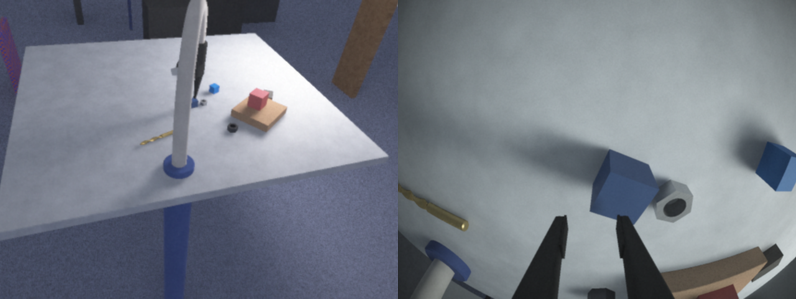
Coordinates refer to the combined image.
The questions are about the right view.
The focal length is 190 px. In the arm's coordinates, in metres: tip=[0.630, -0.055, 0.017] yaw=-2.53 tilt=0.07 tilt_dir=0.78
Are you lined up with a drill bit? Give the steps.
Drill bit: at (435, 210)
Spot straight below the gripper: (593, 210)
Error right in the image ≈ -0.175 m
Error up in the image ≈ -0.049 m
Image right, in the arm's axes = (cos(yaw), sin(yaw)) = (cos(-2.53), sin(-2.53)) = (-0.819, -0.574)
Image up, in the arm's axes = (-sin(yaw), cos(yaw)) = (0.574, -0.819)
Move = error right × image right + error up × image up = -0.175 × (-0.819, -0.574) + (-0.049) × (0.574, -0.819) = (0.115, 0.141) m
Target = tip + move = (0.630, -0.055) + (0.115, 0.141) = (0.745, 0.086) m
Length of the move = √(0.115² + 0.141²) = 0.182 m
Lined up (within 0.02 m)? 0.182 ≥ 0.02, so no
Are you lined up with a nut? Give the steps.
Nut: at (674, 208)
Spot straight below the gripper: (593, 210)
Error right in the image ≈ 0.058 m
Error up in the image ≈ -0.019 m
Image right, in the arm's axes = (cos(yaw), sin(yaw)) = (cos(-2.53), sin(-2.53)) = (-0.819, -0.574)
Image up, in the arm's axes = (-sin(yaw), cos(yaw)) = (0.574, -0.819)
Move = error right × image right + error up × image up = 0.058 × (-0.819, -0.574) + (-0.019) × (0.574, -0.819) = (-0.058, -0.018) m
Target = tip + move = (0.630, -0.055) + (-0.058, -0.018) = (0.572, -0.073) m
Length of the move = √((-0.058)² + (-0.018)²) = 0.061 m
Lined up (within 0.02 m)? 0.061 ≥ 0.02, so no
